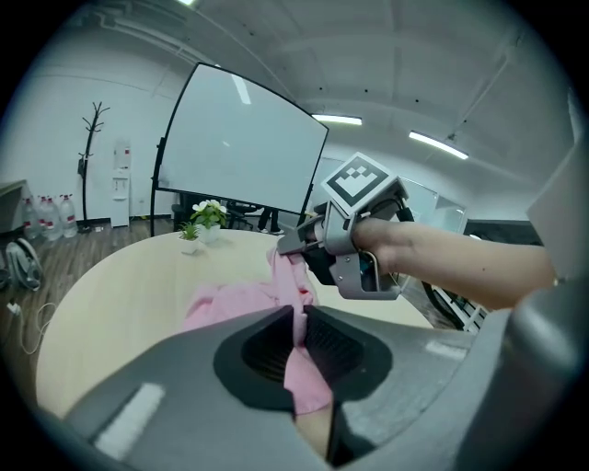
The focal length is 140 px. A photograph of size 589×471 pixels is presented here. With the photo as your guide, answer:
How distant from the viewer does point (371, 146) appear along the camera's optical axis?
303.9cm

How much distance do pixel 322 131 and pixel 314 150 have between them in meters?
0.212

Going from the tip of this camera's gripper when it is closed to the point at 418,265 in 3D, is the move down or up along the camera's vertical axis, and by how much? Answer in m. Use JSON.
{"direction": "up", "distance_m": 0.029}

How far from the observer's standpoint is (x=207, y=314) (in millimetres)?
192

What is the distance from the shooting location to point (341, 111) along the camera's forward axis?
279.9cm

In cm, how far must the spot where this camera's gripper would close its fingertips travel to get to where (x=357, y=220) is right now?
9.4

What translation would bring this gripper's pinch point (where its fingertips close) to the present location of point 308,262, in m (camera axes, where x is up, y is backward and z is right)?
(0.017, -0.094, 0.011)

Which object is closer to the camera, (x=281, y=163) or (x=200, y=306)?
(x=200, y=306)

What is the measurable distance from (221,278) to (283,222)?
13.630 ft

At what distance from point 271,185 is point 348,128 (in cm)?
381.3

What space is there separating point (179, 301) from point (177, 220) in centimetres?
104.8

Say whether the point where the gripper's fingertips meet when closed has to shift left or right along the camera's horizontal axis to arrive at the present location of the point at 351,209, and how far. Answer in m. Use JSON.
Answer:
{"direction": "right", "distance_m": 0.045}

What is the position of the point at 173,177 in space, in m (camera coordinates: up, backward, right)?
(0.385, -0.660, -0.768)

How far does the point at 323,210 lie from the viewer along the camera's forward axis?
16.2 cm

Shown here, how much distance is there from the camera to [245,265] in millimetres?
405

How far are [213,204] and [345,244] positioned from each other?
458mm

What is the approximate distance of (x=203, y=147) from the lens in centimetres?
69.4

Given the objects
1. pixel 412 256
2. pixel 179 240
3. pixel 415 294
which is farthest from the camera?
pixel 415 294

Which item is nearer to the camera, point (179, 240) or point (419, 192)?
point (179, 240)

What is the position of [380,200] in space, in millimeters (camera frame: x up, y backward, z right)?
(42, -136, 92)

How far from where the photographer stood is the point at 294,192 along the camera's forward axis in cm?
121.9

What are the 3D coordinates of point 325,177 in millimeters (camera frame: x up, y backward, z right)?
(1740, -3702, 821)

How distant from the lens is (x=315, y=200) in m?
3.903

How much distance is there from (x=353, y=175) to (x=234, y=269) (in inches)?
14.36

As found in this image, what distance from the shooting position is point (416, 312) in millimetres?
388

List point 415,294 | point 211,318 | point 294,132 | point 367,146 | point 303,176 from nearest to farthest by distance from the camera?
point 211,318
point 294,132
point 303,176
point 415,294
point 367,146
